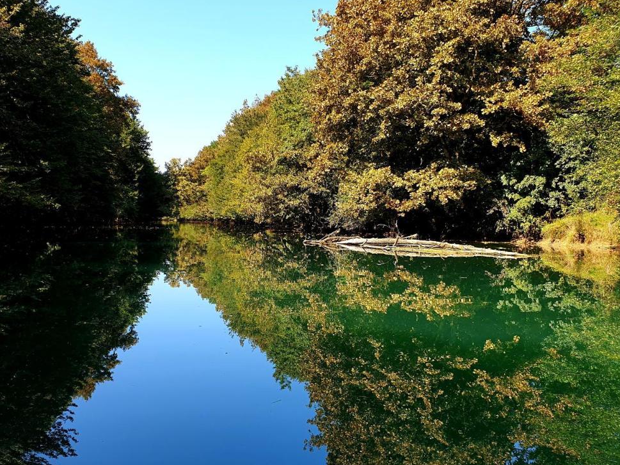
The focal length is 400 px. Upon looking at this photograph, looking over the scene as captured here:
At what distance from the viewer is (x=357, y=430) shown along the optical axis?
3.62 metres

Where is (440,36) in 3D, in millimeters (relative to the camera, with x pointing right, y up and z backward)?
(5971, 9000, -18619)

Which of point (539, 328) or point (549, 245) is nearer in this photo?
point (539, 328)

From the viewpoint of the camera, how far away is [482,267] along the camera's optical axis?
13679 millimetres

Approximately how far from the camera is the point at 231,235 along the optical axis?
118 feet

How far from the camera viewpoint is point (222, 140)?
65.1 meters

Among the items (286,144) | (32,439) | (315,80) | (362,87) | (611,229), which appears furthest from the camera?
(286,144)

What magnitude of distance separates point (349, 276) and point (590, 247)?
43.8ft

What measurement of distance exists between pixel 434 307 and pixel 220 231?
37.6 m

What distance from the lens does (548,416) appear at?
12.7 ft

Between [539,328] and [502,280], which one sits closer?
[539,328]

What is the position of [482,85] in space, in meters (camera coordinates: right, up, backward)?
(8.19, 7.00, -19.35)

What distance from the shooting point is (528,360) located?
5.33m

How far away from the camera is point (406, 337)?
622 cm

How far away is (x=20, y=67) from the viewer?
48.9 feet

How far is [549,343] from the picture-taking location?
19.7ft

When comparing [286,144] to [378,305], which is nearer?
[378,305]

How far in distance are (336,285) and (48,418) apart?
25.0ft

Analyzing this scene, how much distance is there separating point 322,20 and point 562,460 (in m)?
23.6

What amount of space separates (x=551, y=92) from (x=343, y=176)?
11332mm

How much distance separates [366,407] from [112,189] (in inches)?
1344

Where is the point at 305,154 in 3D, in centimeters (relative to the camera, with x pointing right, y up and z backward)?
(-32, 507, -2587)

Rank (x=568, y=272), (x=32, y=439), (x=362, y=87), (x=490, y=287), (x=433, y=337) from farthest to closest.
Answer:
(x=362, y=87)
(x=568, y=272)
(x=490, y=287)
(x=433, y=337)
(x=32, y=439)
